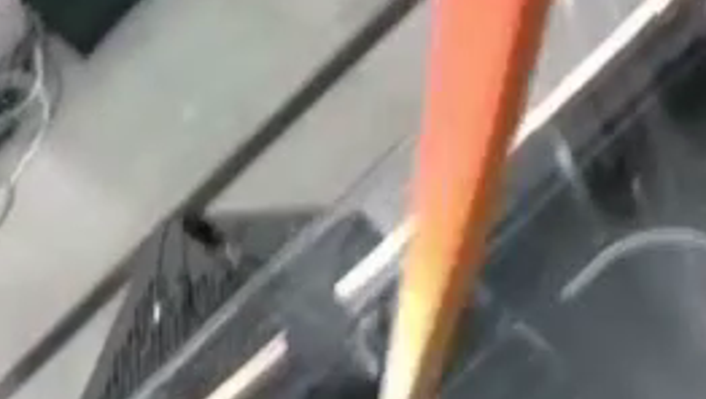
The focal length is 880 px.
The point at (x=87, y=71) lies at roughly 226 cm from the camera.
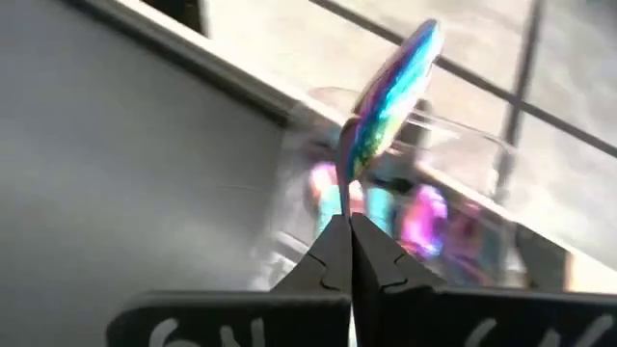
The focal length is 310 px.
The point at (x=54, y=54) lies at roughly 32 cm from the camera.
